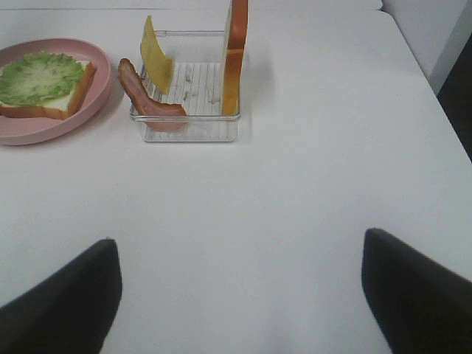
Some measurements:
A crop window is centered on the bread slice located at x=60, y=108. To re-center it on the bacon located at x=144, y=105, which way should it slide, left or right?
right

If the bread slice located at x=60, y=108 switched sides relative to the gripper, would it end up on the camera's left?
no

